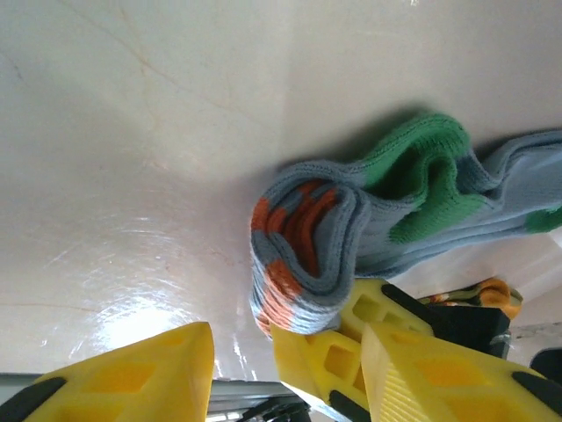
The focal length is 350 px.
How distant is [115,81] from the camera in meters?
0.07

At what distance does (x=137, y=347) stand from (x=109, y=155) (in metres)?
0.04

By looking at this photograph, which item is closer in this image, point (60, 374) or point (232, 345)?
point (60, 374)

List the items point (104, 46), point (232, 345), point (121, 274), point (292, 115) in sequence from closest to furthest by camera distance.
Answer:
point (104, 46)
point (292, 115)
point (121, 274)
point (232, 345)

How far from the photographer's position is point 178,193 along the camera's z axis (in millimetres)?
100

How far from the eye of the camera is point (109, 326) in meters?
0.14

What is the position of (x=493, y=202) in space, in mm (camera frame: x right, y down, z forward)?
(89, -3, 143)

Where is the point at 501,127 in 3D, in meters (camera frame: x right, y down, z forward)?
(0.088, -0.033, 0.137)

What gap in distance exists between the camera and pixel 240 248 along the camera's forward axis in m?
0.14

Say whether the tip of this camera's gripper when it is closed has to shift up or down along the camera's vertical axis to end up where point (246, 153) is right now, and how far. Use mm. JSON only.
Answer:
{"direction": "up", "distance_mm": 51}

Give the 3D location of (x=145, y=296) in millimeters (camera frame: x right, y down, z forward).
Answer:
(-54, 34, 137)

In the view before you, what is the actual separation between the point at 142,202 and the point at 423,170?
0.09 metres

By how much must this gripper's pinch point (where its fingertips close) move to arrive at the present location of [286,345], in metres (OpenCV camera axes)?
(0.001, 0.020, 0.046)

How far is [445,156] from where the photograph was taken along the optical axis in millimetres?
117

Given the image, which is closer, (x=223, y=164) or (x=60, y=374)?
(x=60, y=374)

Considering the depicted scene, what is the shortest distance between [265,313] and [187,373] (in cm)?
5.8

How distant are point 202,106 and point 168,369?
0.188 ft

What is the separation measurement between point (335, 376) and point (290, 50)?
112 mm

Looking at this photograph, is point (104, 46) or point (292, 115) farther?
point (292, 115)

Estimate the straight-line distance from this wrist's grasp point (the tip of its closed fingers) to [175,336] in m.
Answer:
0.03

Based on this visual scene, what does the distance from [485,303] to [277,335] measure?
31.2 centimetres

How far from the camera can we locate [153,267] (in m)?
0.12

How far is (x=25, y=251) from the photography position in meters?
0.10

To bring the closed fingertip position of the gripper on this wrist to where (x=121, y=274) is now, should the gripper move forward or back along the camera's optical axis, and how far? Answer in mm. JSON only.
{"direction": "forward", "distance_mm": 26}

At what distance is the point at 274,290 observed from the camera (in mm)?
103

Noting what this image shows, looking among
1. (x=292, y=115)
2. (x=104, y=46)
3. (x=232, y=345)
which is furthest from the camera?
(x=232, y=345)

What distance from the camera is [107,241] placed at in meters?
0.10
